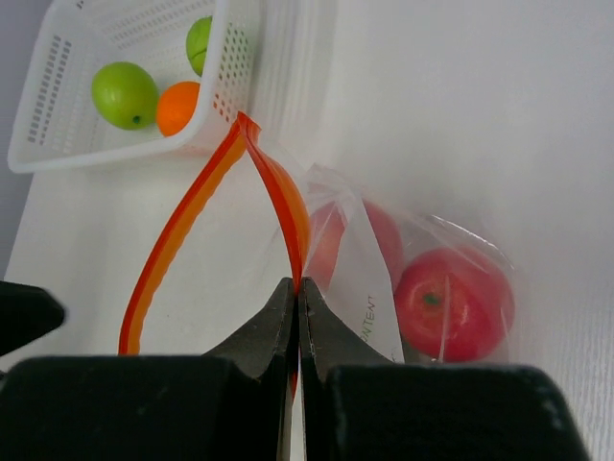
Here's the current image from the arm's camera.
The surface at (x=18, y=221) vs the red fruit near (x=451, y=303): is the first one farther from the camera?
Yes.
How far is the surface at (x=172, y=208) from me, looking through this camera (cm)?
Estimated at 47.0 centimeters.
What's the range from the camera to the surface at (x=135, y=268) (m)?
0.480 meters, roughly.
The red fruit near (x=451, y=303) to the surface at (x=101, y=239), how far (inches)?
Somewhere around 18.7 inches.
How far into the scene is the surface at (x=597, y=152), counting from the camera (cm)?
About 27.1 centimeters from the camera.
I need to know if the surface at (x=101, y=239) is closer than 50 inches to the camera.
Yes.
